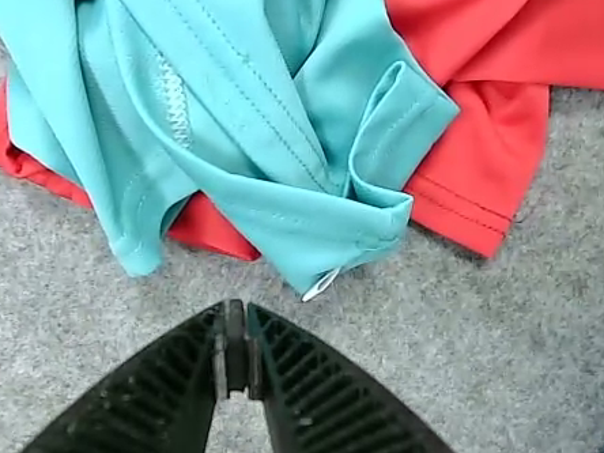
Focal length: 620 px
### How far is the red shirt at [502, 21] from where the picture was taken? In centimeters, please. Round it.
22

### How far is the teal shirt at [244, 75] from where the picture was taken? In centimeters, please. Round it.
18

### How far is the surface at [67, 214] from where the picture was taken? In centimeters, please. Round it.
24

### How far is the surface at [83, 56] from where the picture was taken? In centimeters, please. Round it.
18

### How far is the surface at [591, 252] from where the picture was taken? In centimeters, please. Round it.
26

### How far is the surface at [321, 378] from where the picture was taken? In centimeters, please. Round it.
11

